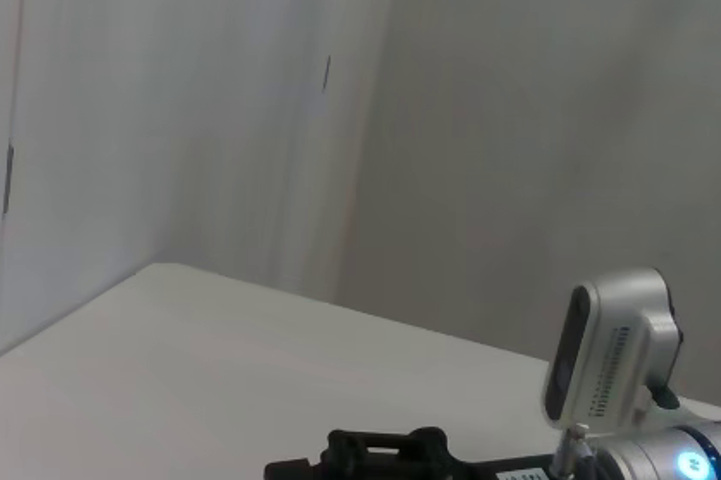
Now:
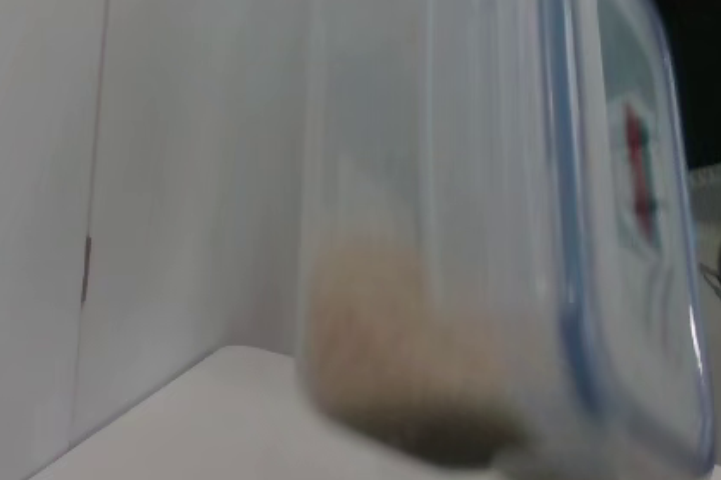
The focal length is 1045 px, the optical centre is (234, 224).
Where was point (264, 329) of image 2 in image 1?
[196, 248]
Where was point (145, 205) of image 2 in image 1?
[72, 117]
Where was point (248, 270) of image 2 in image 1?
[181, 189]
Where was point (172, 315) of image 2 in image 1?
[101, 231]
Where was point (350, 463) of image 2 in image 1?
[276, 379]
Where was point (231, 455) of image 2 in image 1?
[158, 370]
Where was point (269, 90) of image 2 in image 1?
[204, 3]
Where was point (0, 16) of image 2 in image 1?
out of view
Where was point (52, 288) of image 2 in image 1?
out of view
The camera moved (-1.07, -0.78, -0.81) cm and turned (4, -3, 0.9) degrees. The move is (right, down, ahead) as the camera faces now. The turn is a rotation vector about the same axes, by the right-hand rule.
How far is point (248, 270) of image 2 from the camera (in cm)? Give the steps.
Same point in image 1: (181, 189)
Lens distortion: small
With the camera's turn undone = (181, 189) rotated by (-4, 3, -0.9) degrees = (236, 262)
Disparity in x = 236 - 248 = -12 px
Pixels from centre = 236 - 234 = 2 px
Depth = (focal length × move right - pixels from centre × move ahead) / disparity = (1045 × (-1.07) - 2 × (-0.81)) / (-12) = (-1118.15 - (-1.62)) / (-12) = -1116.53 / (-12) = 93.0 cm
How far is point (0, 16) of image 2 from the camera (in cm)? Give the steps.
Same point in image 1: out of view, so can't triangulate
Depth ≈ 51.6 cm
